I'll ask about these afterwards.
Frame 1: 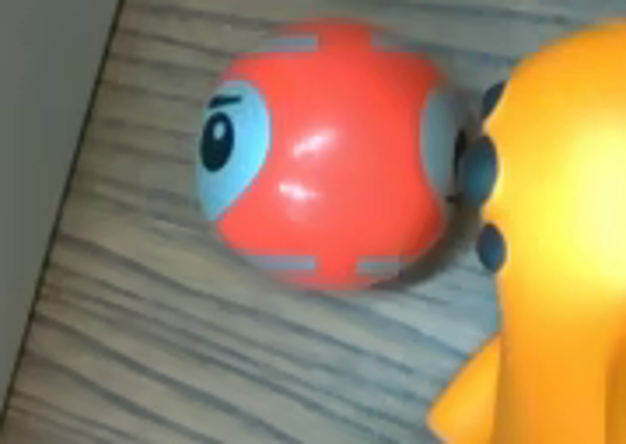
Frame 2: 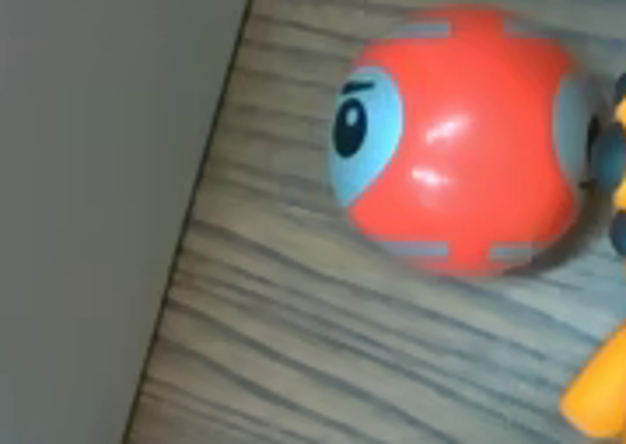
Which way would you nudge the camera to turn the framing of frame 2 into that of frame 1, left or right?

Right.

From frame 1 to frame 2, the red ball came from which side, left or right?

Left.

